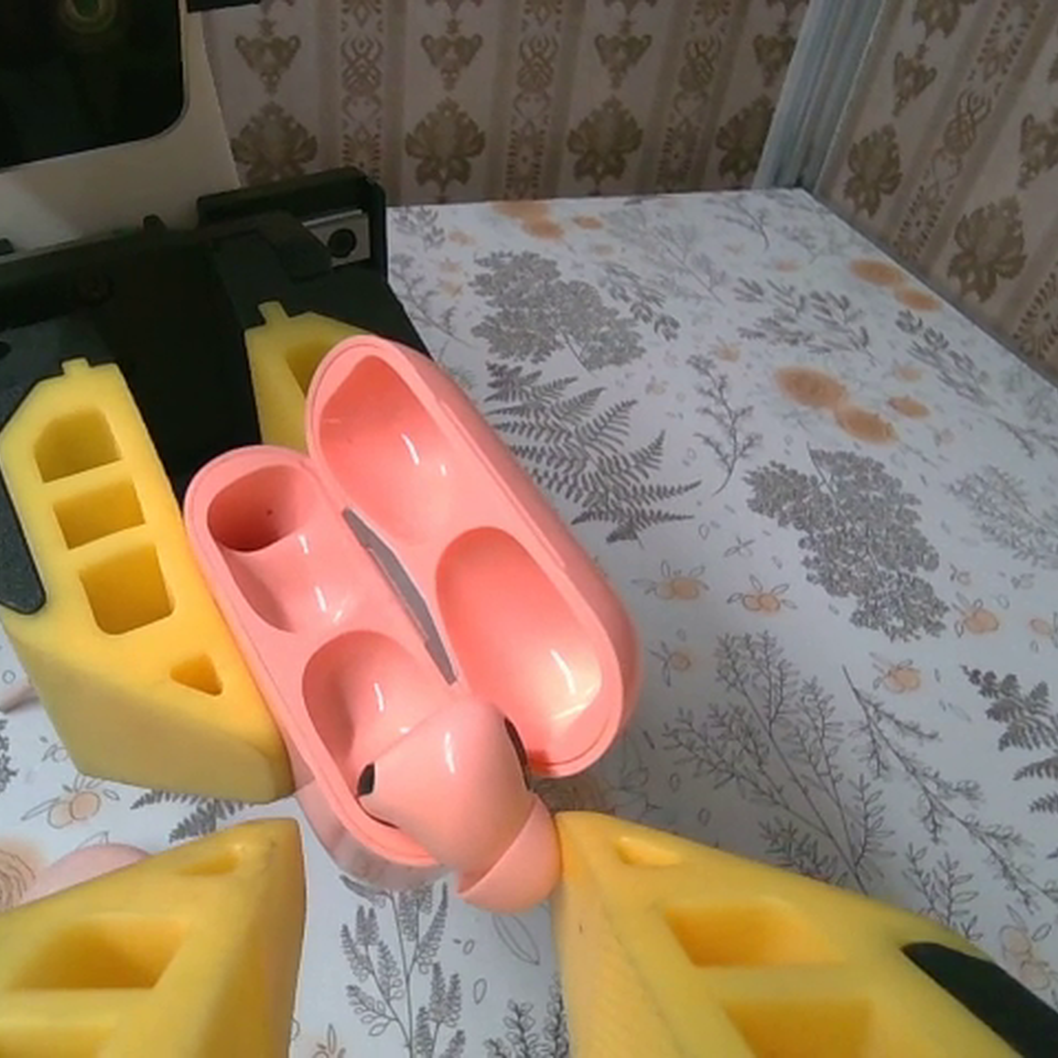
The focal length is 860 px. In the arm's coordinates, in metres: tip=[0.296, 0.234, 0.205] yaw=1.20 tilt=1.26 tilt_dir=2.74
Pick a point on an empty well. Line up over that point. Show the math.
Empty well: at (256, 530)
Going straight down, the gripper lands at: (427, 856)
Gap right in the picture ≈ -0.023 m
Gap up in the picture ≈ 0.043 m
Picture right, in the arm's axes = (cos(yaw), sin(yaw)) = (cos(1.20), sin(1.20)) = (0.362, 0.932)
Picture up, in the arm's axes = (-sin(yaw), cos(yaw)) = (-0.932, 0.362)
Move = gap right × picture right + gap up × picture up = -0.023 × (0.362, 0.932) + 0.043 × (-0.932, 0.362) = (-0.048, -0.006) m
New position = tip + move = (0.296, 0.234) + (-0.048, -0.006) = (0.248, 0.228) m
Length of the move = √((-0.048)² + (-0.006)²) = 0.048 m
Lined up already (within 0.02 m)? 0.048 ≥ 0.02, so no
